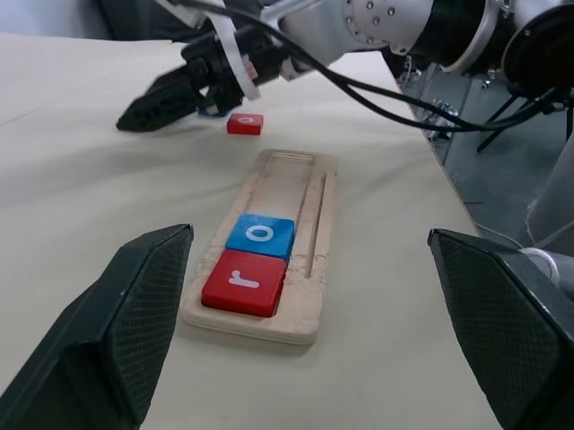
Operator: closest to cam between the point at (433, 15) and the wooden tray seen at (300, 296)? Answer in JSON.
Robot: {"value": "wooden tray seen at (300, 296)"}
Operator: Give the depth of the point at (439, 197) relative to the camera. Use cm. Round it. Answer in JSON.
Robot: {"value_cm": 25}
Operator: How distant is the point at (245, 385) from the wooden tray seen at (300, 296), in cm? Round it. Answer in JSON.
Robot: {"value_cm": 4}
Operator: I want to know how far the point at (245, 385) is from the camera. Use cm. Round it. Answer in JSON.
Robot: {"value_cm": 13}
